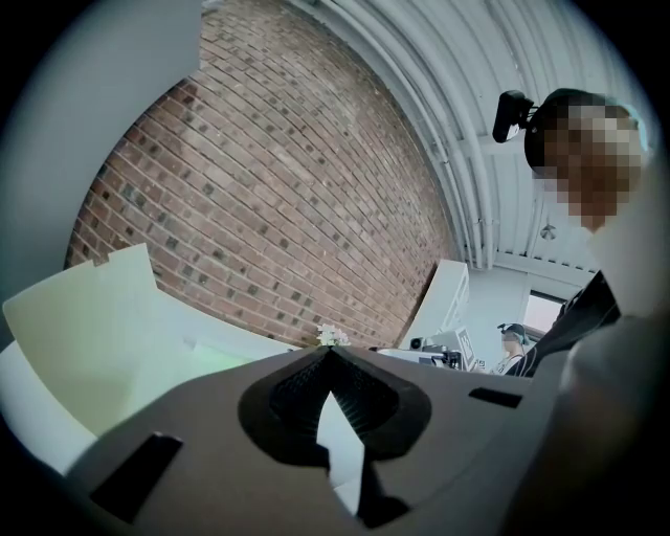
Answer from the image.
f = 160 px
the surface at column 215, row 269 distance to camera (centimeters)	52.3
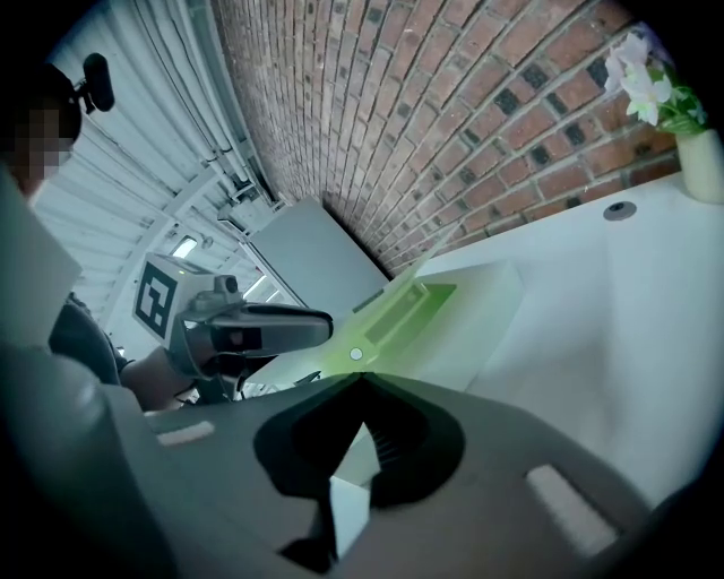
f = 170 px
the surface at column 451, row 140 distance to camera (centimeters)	30.4
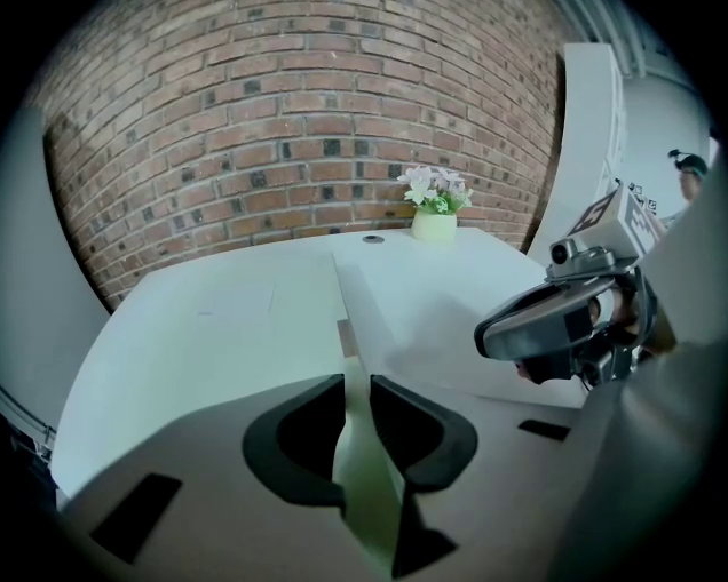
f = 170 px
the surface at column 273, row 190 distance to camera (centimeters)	37.6
